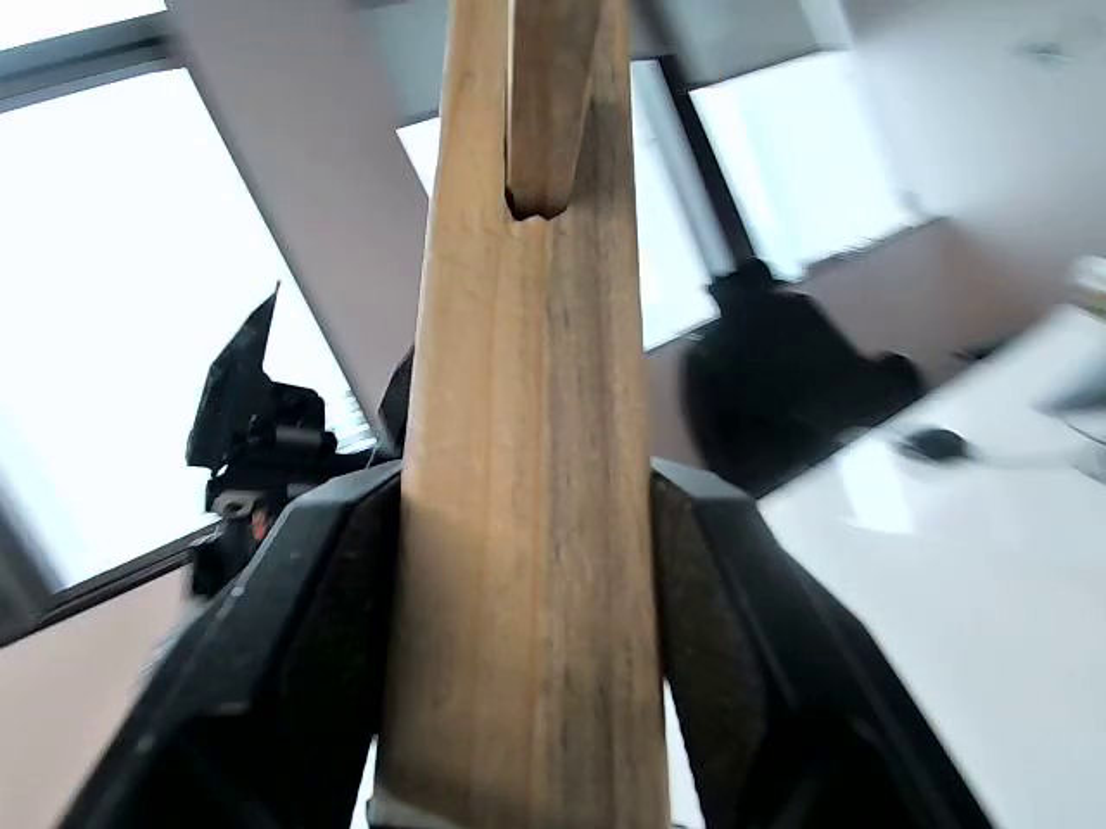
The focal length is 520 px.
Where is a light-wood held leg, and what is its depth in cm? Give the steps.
Location: (527, 311)
Edges: (410, 414), (645, 414)
Size in pixels = 645 - 410 = 235 px
True size ≈ 3.9 cm
Depth = focal length * true size / size in pixels = 520 * 3.9 / 235 = 8.6 cm
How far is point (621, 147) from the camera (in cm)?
10.0
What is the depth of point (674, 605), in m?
0.075
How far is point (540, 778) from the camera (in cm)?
6.8
